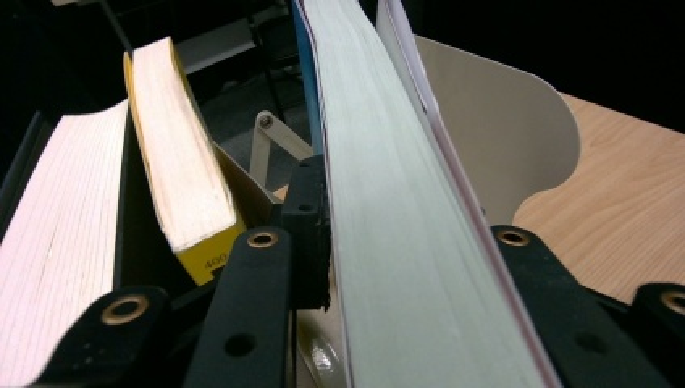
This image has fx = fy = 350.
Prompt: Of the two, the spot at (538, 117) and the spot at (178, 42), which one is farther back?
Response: spot at (178, 42)

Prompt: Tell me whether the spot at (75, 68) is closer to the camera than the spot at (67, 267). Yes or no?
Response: no

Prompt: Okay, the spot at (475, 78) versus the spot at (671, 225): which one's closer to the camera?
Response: spot at (475, 78)

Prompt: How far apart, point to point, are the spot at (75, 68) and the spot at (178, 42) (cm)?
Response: 51.9

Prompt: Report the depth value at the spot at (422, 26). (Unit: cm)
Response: 130.1

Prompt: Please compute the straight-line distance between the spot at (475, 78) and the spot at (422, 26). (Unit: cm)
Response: 122.8

